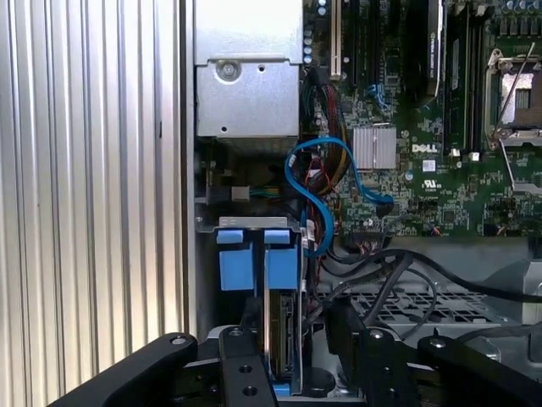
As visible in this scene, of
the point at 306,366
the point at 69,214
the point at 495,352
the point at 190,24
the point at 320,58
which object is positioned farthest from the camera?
the point at 69,214

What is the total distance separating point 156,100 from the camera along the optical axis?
1.190 feet

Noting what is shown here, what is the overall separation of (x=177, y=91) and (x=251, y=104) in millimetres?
194

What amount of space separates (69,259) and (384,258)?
1.134 feet

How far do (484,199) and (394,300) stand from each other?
0.483 ft

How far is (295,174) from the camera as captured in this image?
311 mm

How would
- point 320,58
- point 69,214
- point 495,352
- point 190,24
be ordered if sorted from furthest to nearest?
point 69,214
point 320,58
point 495,352
point 190,24

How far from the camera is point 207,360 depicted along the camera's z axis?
0.325ft

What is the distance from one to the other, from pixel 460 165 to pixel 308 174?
165mm

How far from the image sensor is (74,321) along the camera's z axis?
370 millimetres

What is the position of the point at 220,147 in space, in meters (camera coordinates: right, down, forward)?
(-0.037, -0.044, 0.247)

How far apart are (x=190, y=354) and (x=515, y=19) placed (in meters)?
0.436

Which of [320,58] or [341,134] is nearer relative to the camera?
[341,134]

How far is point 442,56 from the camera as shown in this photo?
0.276 metres

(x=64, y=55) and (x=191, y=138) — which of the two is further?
(x=64, y=55)

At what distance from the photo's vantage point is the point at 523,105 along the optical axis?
0.345 meters

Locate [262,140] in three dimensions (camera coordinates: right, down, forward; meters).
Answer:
(-0.005, -0.044, 0.220)

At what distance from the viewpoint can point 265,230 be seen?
0.220 meters

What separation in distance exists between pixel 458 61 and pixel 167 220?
0.342 meters

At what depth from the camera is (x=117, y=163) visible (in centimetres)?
36.4

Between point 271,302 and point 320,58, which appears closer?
point 271,302

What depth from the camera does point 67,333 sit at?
371 millimetres

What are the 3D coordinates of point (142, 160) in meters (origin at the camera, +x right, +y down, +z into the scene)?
(-0.139, -0.052, 0.365)
